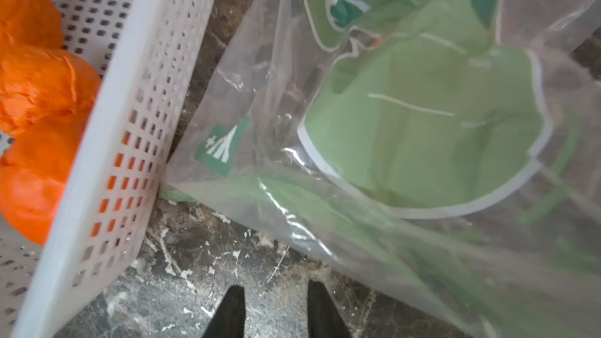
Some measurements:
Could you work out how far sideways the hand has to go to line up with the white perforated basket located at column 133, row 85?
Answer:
Maybe 6.0 cm to the left.
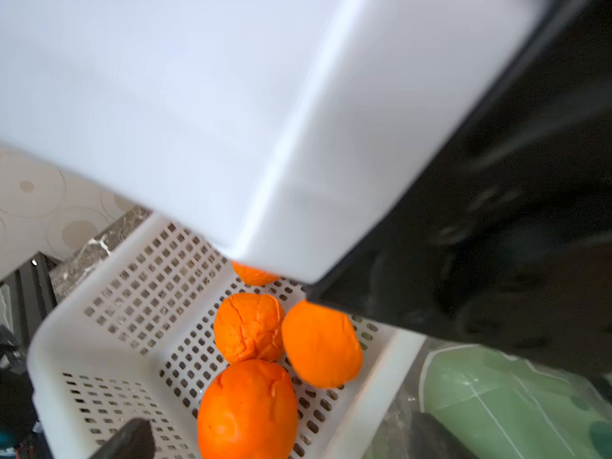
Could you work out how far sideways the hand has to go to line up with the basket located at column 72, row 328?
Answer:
Maybe 18.4 cm to the left.
